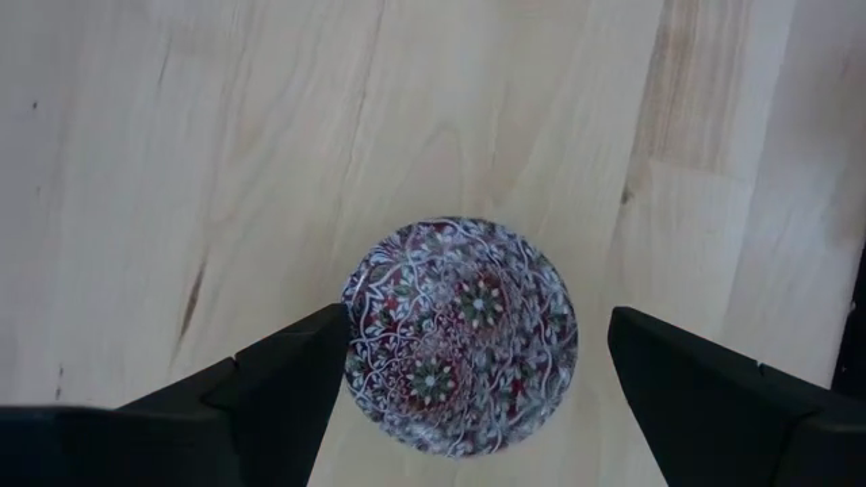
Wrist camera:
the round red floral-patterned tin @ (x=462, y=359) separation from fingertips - 12 millimetres
